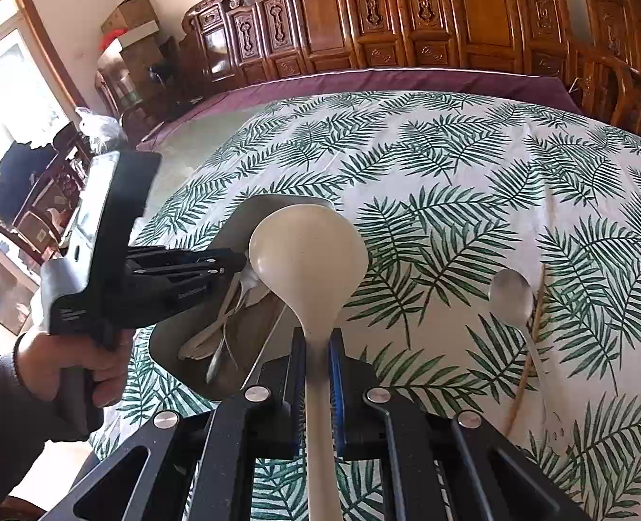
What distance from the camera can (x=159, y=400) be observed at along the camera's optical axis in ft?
0.817

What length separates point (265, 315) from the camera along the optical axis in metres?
0.280

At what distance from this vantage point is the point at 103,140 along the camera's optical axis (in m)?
1.366

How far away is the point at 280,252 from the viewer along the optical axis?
12.4 cm

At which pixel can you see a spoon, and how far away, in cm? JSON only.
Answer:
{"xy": [514, 297], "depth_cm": 20.9}

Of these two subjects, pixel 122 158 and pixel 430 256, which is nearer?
pixel 122 158

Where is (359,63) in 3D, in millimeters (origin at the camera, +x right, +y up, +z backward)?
(171, 863, -1071)

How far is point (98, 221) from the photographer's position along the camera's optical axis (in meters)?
0.121

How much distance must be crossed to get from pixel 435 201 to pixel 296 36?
1298mm

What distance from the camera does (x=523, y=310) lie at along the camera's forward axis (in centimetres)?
20.4

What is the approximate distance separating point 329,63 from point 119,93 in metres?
1.360

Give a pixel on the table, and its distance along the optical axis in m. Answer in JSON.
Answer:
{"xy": [462, 173], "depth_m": 0.333}

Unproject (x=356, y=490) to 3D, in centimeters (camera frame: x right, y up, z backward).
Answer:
(2.6, -16.5, -16.3)

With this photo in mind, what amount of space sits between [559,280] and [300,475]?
0.283m

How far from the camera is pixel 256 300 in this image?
290mm

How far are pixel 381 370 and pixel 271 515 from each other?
0.151m

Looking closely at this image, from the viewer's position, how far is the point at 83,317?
0.119m

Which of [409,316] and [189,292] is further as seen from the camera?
[409,316]

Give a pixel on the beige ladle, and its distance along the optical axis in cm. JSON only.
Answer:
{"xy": [309, 254], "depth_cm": 12.3}

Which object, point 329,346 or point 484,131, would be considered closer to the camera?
point 329,346
